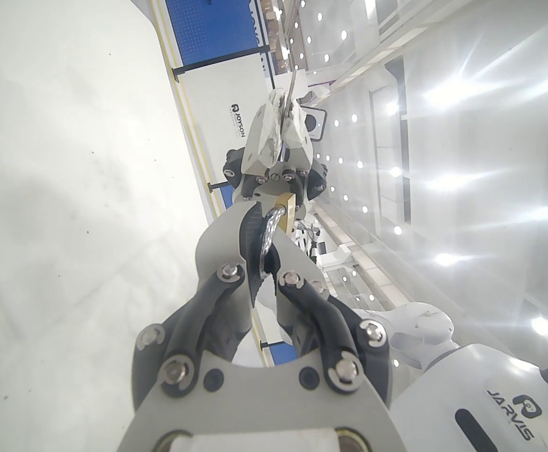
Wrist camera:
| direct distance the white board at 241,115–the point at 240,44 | 0.78 meters |
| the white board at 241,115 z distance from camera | 2.83 meters |
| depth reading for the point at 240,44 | 2.55 meters |
